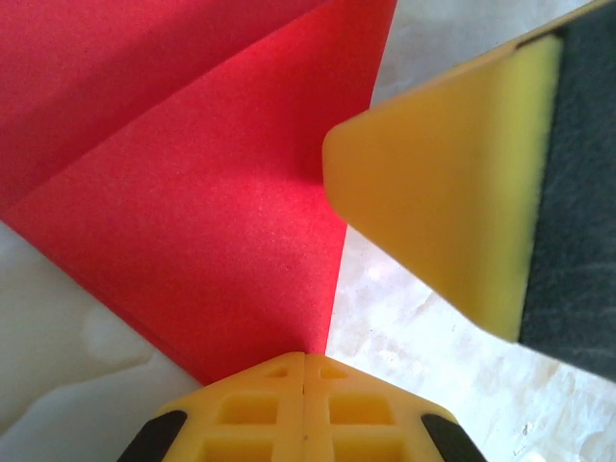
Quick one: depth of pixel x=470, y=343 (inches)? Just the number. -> 5.5
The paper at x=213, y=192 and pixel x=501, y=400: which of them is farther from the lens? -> pixel x=501, y=400
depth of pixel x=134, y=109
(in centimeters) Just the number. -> 6.7
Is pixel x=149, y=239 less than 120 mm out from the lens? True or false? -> True
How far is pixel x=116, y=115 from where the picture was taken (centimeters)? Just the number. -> 6.6
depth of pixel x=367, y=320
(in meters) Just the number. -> 0.106
